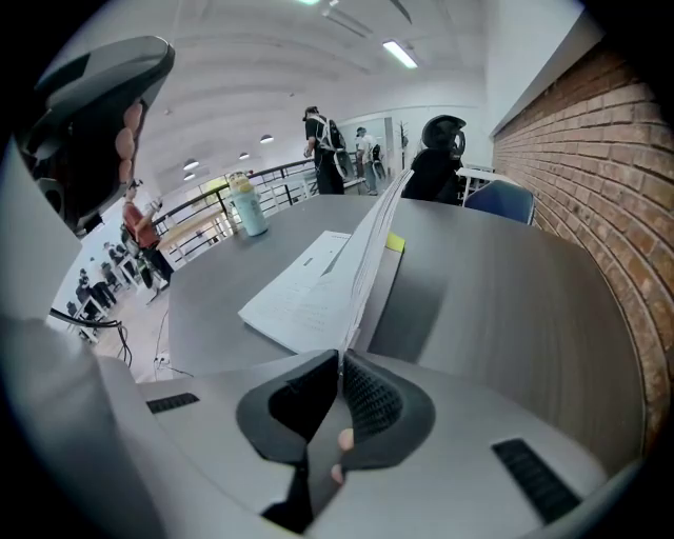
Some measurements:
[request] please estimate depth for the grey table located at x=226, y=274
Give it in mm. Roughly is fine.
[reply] Roughly 356 mm from the viewpoint.
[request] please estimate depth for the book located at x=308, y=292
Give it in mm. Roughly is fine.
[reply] Roughly 242 mm from the viewpoint.
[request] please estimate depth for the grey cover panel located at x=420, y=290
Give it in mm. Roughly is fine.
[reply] Roughly 225 mm from the viewpoint.
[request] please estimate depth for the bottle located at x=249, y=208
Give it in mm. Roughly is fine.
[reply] Roughly 465 mm from the viewpoint.
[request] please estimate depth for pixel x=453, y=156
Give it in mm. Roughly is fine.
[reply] Roughly 587 mm from the viewpoint.
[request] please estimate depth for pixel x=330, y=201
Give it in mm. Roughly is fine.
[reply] Roughly 693 mm from the viewpoint.
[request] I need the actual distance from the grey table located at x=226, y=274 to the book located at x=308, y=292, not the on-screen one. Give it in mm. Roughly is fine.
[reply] Straight line: 266 mm.
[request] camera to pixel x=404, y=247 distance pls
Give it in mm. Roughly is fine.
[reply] It's about 315 mm away.
